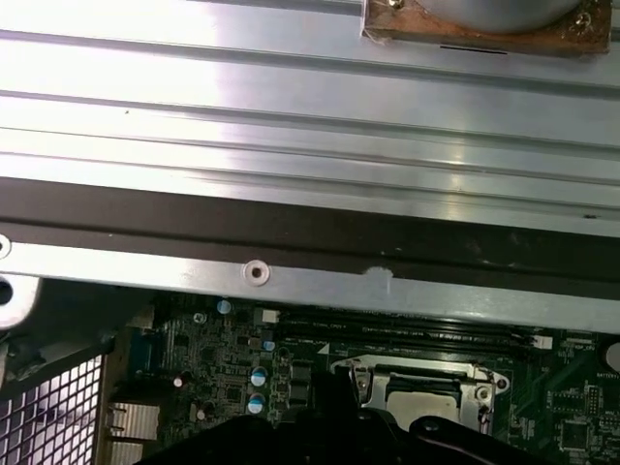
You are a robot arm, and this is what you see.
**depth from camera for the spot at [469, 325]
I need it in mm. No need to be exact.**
~218 millimeters

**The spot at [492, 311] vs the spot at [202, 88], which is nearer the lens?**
the spot at [492, 311]

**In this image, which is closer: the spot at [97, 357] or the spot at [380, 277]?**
the spot at [380, 277]

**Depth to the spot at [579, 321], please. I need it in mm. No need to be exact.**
~72 millimeters

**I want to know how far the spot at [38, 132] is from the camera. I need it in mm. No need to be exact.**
~249 millimeters

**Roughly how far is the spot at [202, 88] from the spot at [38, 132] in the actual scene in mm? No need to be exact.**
~112 millimeters

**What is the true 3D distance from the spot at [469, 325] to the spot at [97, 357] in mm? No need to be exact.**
~195 millimeters

